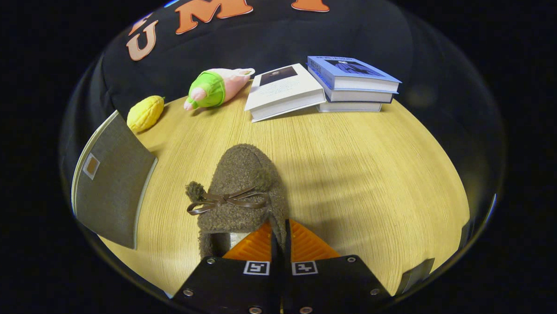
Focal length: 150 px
Tell me if the angled white book at (285, 92) is beyond 60 centimeters from the camera.
A. No
B. Yes
A
What is the depth value of the wooden table at (375, 171)?
A. 56 centimeters
B. 33 centimeters
C. 20 centimeters
C
distance from the wooden table at (375, 171) to the fuzzy brown slipper at (243, 189)?
A. 19 centimeters
B. 4 centimeters
C. 9 centimeters
A
